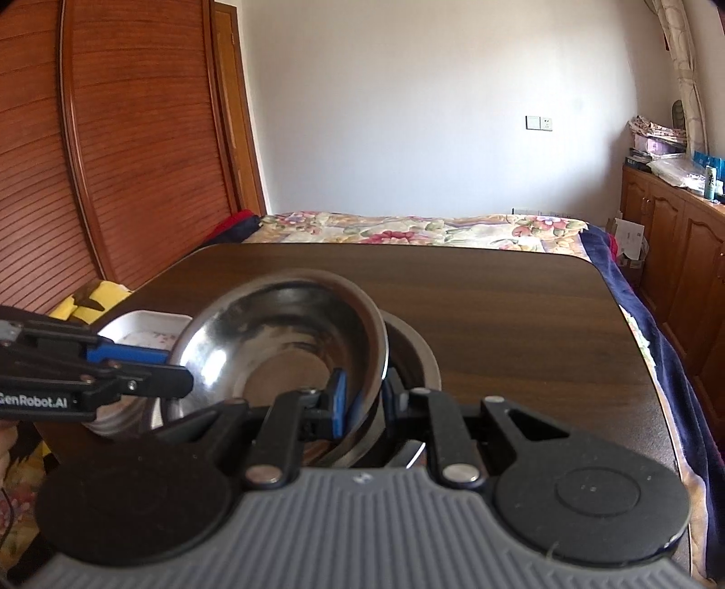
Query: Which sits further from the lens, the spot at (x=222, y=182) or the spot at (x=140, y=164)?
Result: the spot at (x=222, y=182)
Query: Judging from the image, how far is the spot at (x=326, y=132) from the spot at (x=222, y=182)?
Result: 105 cm
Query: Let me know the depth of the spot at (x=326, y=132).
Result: 206 cm
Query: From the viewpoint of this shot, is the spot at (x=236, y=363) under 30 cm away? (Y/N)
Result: Y
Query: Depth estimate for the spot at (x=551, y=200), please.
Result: 181 cm
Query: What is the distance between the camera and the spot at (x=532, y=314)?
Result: 30 cm
